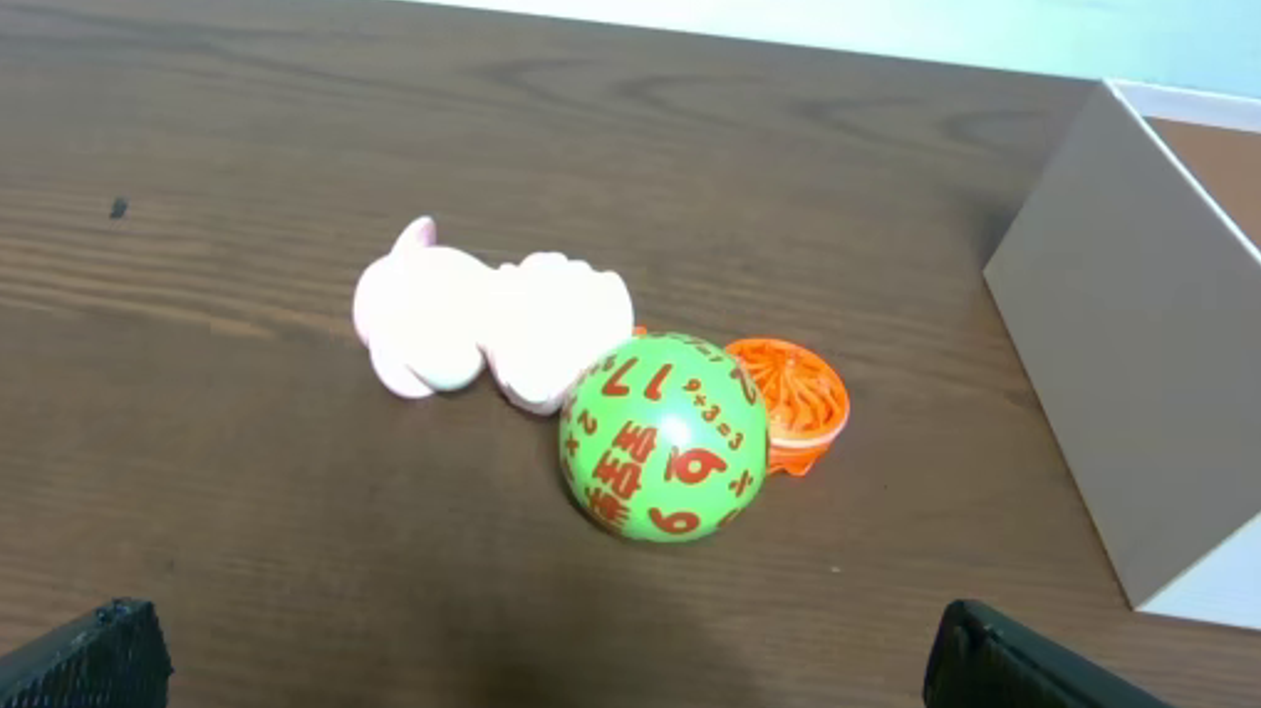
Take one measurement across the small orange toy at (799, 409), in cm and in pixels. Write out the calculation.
True size ≈ 4.8 cm
Edges: (774, 339), (817, 458)
Apparent size = √((817 − 774)² + (458 − 339)²) = 127 px
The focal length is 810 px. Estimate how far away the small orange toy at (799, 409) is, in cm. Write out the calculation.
Depth = focal length × true size / apparent size = 810 × 4.8 / 127 = 30.6 cm
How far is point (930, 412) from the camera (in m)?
0.326
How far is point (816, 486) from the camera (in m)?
0.293
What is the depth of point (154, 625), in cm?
9.5
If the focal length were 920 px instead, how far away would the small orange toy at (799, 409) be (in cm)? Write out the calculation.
Depth = focal length × true size / apparent size = 920 × 4.8 / 127 = 34.8 cm
